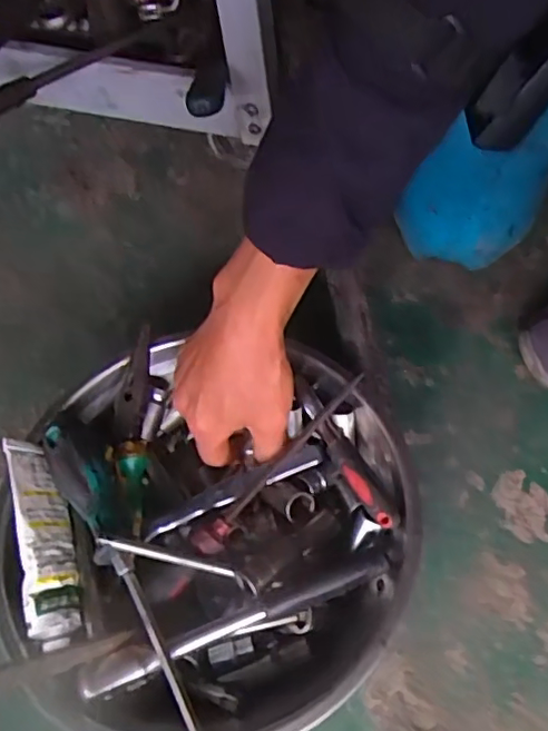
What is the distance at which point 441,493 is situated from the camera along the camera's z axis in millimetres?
473

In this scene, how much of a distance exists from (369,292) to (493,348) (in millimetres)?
120

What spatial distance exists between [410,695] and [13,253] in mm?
506

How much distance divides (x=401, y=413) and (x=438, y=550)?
11.1cm

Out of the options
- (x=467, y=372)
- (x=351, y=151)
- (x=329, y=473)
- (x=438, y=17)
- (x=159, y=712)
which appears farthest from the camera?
(x=467, y=372)

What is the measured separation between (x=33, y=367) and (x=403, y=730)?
1.341 ft

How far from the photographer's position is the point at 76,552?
1.406ft

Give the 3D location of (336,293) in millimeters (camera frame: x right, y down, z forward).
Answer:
(50, -57, 501)

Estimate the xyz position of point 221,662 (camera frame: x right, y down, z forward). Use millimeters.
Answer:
(-33, 188, 412)

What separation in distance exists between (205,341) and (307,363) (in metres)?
0.09

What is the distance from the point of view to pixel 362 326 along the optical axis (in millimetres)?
501

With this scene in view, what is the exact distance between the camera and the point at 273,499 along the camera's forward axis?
1.480ft

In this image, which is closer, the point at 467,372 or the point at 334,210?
the point at 334,210

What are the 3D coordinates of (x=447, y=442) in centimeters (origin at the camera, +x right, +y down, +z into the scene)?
(13.8, 6.1, 50.5)

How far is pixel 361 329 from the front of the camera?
19.73 inches

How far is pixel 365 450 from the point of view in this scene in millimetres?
466

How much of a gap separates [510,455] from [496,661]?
0.487ft

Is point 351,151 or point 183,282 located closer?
point 351,151

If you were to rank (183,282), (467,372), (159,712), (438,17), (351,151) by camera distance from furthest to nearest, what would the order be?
(183,282)
(467,372)
(159,712)
(351,151)
(438,17)

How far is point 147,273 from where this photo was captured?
23.84 inches

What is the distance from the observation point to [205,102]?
45.4 cm

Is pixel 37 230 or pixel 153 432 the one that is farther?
pixel 37 230

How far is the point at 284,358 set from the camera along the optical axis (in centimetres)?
39.6
